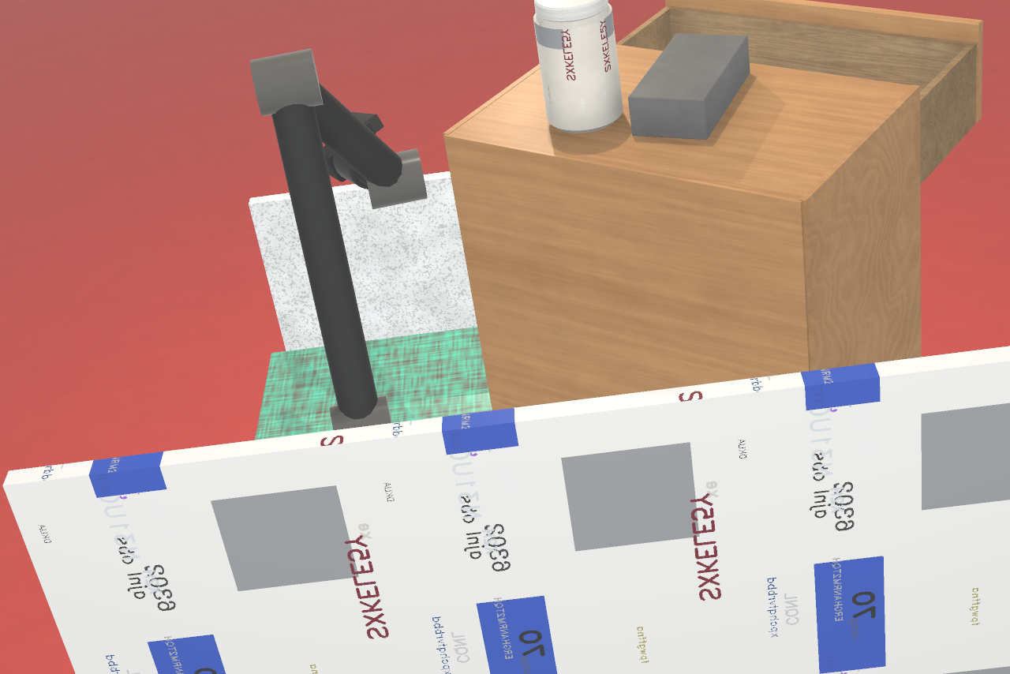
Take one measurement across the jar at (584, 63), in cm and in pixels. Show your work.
Actual span: about 7.7 cm
Edge pixels: (540, 68), (617, 60)
Span in pixels = sqrt((617 - 540)^2 + (68 - 60)^2) = 77 px
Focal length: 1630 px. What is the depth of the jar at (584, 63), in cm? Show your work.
Distance = focal length * actual span / span in pixels = 1630 * 7.7 / 77 = 163.0 cm
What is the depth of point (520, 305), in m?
1.770
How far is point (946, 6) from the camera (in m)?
4.882
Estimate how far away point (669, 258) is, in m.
1.607
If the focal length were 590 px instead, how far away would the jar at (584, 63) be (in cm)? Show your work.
Distance = focal length * actual span / span in pixels = 590 * 7.7 / 77 = 59.0 cm
